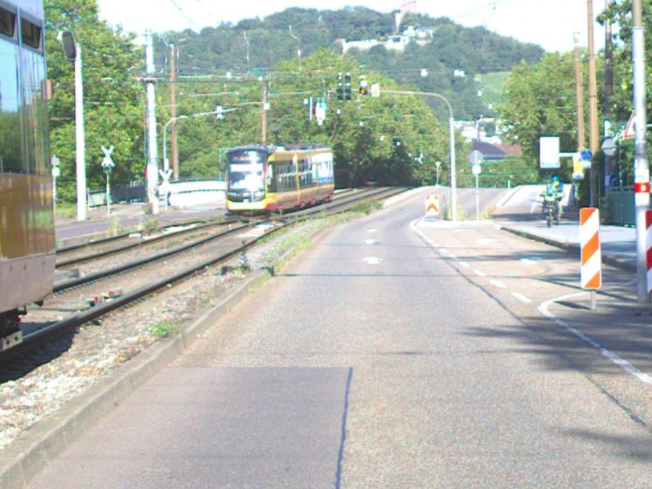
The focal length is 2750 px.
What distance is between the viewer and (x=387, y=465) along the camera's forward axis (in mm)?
15028

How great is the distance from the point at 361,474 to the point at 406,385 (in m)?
6.16

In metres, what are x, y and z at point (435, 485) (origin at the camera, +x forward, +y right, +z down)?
(14.14, 0.56, 1.23)

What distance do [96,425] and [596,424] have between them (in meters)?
3.28

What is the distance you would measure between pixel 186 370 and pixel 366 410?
3961 mm

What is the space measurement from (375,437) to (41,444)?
2664 mm

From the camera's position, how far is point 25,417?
17557 millimetres

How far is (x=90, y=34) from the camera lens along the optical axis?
81.9 feet

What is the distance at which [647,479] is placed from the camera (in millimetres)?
14418

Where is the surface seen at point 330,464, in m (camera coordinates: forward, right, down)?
(15.01, 0.03, 1.19)

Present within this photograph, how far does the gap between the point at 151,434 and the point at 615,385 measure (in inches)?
212

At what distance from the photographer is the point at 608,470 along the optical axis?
14.9 meters

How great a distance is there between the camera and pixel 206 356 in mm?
24791

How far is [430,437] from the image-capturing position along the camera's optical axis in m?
16.8

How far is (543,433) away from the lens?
672 inches

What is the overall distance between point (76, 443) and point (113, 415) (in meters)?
2.06

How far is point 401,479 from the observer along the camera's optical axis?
1438 cm

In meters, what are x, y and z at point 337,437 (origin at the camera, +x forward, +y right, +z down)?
(16.72, 0.07, 1.16)
